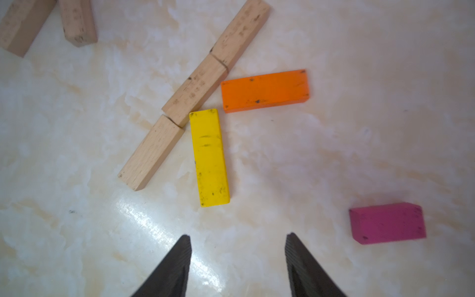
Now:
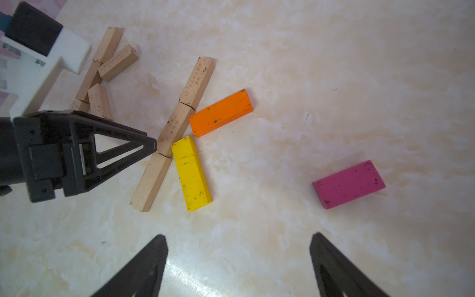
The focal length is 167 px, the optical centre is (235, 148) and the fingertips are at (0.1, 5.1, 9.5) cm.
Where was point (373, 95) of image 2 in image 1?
[441, 132]
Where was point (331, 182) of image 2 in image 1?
[374, 217]
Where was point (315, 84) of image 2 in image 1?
[384, 95]
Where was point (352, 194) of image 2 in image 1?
[392, 236]
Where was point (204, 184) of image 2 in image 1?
[226, 178]
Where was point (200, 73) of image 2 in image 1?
[249, 21]
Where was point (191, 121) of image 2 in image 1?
[224, 89]
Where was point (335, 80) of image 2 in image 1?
[407, 99]
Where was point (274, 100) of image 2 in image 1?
[333, 97]
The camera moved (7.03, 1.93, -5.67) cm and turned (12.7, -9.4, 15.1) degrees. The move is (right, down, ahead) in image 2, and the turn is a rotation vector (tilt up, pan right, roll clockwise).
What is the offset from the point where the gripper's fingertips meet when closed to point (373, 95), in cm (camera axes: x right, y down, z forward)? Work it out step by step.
Same point in image 1: (441, 132)
Lens distortion: small
Corrected for the turn = (441, 132) rotated by (-12.7, 9.4, -15.1) degrees = (507, 100)
Parallax in x = 507 - 373 = 134 px
Pixels from centre = 507 - 235 = 272 px
Depth = (focal length * move right - pixels from centre * move ahead) / parallax = (167 * 7.03 - 272 * (-5.67)) / 134 = (1174.01 - (-1542.24)) / 134 = 2716.25 / 134 = 20.3 cm
Right of the camera ≈ 17.0 cm
Down from the camera ≈ -6.1 cm
From the fingertips = (right, down, depth) - fingertips = (17.0, -6.1, 20.3) - (0.1, 5.1, 9.5) = (16.9, -11.2, 10.8) cm
Would closing now pinch that exact spot? no
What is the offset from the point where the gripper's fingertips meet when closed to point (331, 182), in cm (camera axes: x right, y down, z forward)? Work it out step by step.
Same point in image 1: (374, 217)
Lens distortion: small
Corrected for the turn = (374, 217) rotated by (-12.7, 9.4, -15.1) degrees = (474, 227)
Parallax in x = 474 - 331 = 143 px
Pixels from centre = 474 - 235 = 239 px
Depth = (focal length * move right - pixels from centre * move ahead) / parallax = (167 * 7.03 - 239 * (-5.67)) / 143 = (1174.01 - (-1355.13)) / 143 = 2529.14 / 143 = 17.7 cm
Right of the camera ≈ 10.2 cm
Down from the camera ≈ 3.3 cm
From the fingertips = (right, down, depth) - fingertips = (10.2, 3.3, 17.7) - (0.1, 5.1, 9.5) = (10.1, -1.8, 8.2) cm
Would closing now pinch that exact spot? no
